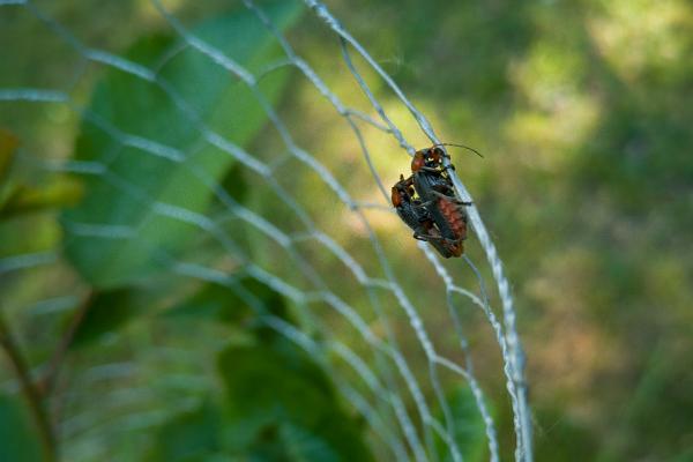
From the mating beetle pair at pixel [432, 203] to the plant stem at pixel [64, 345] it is 10.0 cm.
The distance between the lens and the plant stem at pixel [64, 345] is 23.2 cm.
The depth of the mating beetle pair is 15.6 cm.
